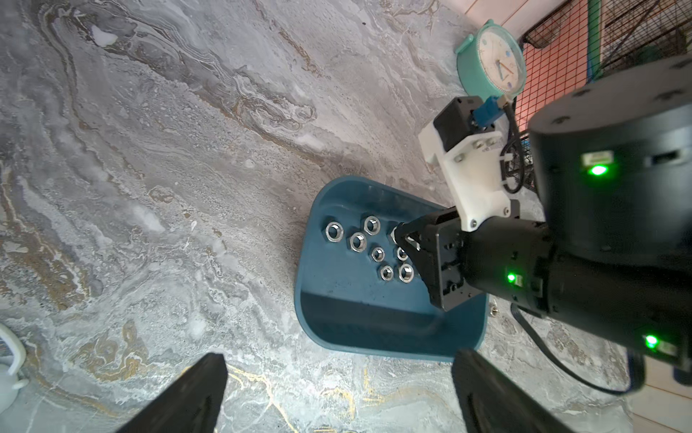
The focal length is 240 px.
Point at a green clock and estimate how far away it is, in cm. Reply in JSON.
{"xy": [491, 65], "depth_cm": 40.8}
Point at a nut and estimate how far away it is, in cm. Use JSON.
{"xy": [335, 230], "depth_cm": 30.4}
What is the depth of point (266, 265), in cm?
27.4
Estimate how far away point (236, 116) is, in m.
0.28
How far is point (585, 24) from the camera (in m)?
0.39
